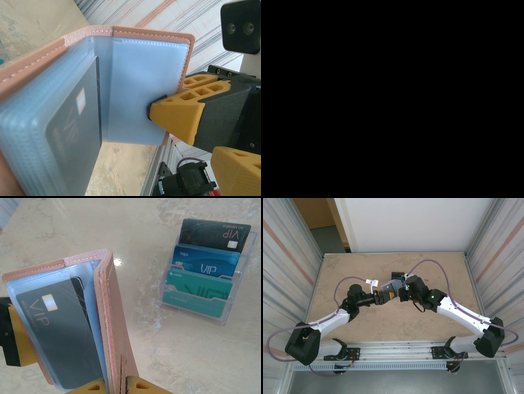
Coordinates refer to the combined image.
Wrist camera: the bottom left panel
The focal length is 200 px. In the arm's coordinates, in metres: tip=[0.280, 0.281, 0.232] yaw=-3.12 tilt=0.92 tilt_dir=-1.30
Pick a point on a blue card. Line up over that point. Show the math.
Blue card: at (203, 260)
Going straight down, the gripper lands at: (119, 387)
Gap right in the image ≈ 0.076 m
Gap up in the image ≈ 0.182 m
Image right, in the arm's axes = (cos(yaw), sin(yaw)) = (cos(-3.12), sin(-3.12)) = (-1.000, -0.022)
Image up, in the arm's axes = (-sin(yaw), cos(yaw)) = (0.022, -1.000)
Move = gap right × image right + gap up × image up = 0.076 × (-1.000, -0.022) + 0.182 × (0.022, -1.000) = (-0.072, -0.184) m
Goal = tip + move = (0.280, 0.281) + (-0.072, -0.184) = (0.208, 0.097) m
Length of the move = √((-0.072)² + (-0.184)²) = 0.198 m
Lined up before the move (within 0.02 m)? 0.198 ≥ 0.02, so no
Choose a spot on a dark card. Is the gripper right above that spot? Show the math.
Dark card: at (59, 332)
Going straight down, the gripper lands at: (119, 387)
Gap right in the image ≈ -0.048 m
Gap up in the image ≈ 0.037 m
Image right, in the arm's axes = (cos(yaw), sin(yaw)) = (cos(-3.12), sin(-3.12)) = (-1.000, -0.022)
Image up, in the arm's axes = (-sin(yaw), cos(yaw)) = (0.022, -1.000)
Move = gap right × image right + gap up × image up = -0.048 × (-1.000, -0.022) + 0.037 × (0.022, -1.000) = (0.049, -0.036) m
Goal = tip + move = (0.280, 0.281) + (0.049, -0.036) = (0.329, 0.245) m
Length of the move = √(0.049² + (-0.036)²) = 0.061 m
Lined up (within 0.02 m)? 0.061 ≥ 0.02, so no
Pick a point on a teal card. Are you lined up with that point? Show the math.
Teal card: at (199, 291)
Going straight down, the gripper lands at: (119, 387)
Gap right in the image ≈ 0.063 m
Gap up in the image ≈ 0.144 m
Image right, in the arm's axes = (cos(yaw), sin(yaw)) = (cos(-3.12), sin(-3.12)) = (-1.000, -0.022)
Image up, in the arm's axes = (-sin(yaw), cos(yaw)) = (0.022, -1.000)
Move = gap right × image right + gap up × image up = 0.063 × (-1.000, -0.022) + 0.144 × (0.022, -1.000) = (-0.060, -0.145) m
Goal = tip + move = (0.280, 0.281) + (-0.060, -0.145) = (0.220, 0.136) m
Length of the move = √((-0.060)² + (-0.145)²) = 0.157 m
Lined up (within 0.02 m)? 0.157 ≥ 0.02, so no
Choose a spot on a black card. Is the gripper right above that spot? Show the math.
Black card: at (215, 234)
Going straight down, the gripper lands at: (119, 387)
Gap right in the image ≈ 0.096 m
Gap up in the image ≈ 0.212 m
Image right, in the arm's axes = (cos(yaw), sin(yaw)) = (cos(-3.12), sin(-3.12)) = (-1.000, -0.022)
Image up, in the arm's axes = (-sin(yaw), cos(yaw)) = (0.022, -1.000)
Move = gap right × image right + gap up × image up = 0.096 × (-1.000, -0.022) + 0.212 × (0.022, -1.000) = (-0.091, -0.214) m
Goal = tip + move = (0.280, 0.281) + (-0.091, -0.214) = (0.189, 0.067) m
Length of the move = √((-0.091)² + (-0.214)²) = 0.233 m
Lined up (within 0.02 m)? 0.233 ≥ 0.02, so no
